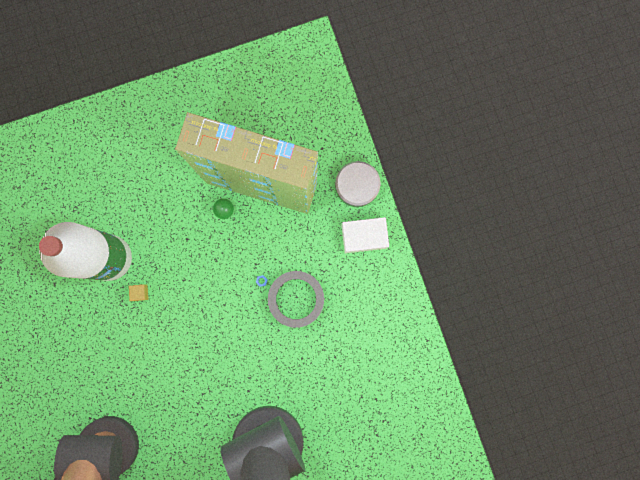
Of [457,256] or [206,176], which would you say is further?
[457,256]

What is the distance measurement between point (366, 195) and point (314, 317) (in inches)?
9.81

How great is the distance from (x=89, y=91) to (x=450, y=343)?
1392 millimetres

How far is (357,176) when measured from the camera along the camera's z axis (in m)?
1.35

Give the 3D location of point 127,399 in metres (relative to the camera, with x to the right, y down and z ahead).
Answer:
(-0.362, 0.300, 1.348)

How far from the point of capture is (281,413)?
51.75 inches

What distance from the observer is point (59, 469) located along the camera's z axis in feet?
3.85

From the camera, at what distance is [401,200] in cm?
226.5

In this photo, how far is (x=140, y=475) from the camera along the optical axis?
133.7cm

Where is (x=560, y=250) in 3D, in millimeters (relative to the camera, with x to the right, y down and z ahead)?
(758, 33, 2257)

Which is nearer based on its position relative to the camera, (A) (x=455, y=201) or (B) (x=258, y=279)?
(B) (x=258, y=279)

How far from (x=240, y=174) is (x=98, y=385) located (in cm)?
53.0

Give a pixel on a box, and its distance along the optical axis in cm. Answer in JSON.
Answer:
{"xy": [249, 162], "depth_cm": 106.3}

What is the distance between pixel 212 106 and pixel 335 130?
0.801 feet

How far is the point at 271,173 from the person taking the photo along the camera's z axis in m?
1.06

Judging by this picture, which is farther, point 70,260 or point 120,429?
point 120,429

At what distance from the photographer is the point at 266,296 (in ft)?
4.48

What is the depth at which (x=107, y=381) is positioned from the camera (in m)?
1.35

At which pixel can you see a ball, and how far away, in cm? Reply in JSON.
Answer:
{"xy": [223, 208], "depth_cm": 134.0}
